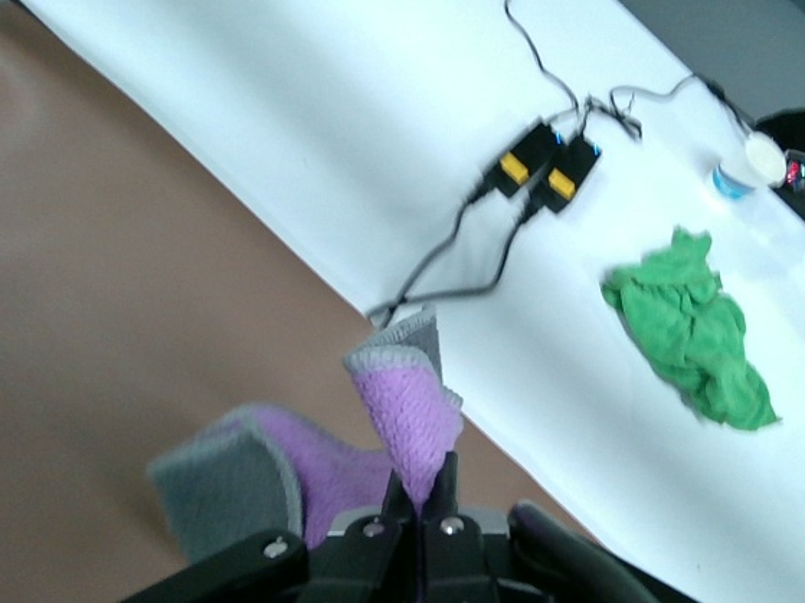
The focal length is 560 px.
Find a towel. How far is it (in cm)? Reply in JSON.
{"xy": [684, 324], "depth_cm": 60.3}
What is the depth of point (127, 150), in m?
0.487
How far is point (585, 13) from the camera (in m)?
0.818
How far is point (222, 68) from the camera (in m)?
0.557
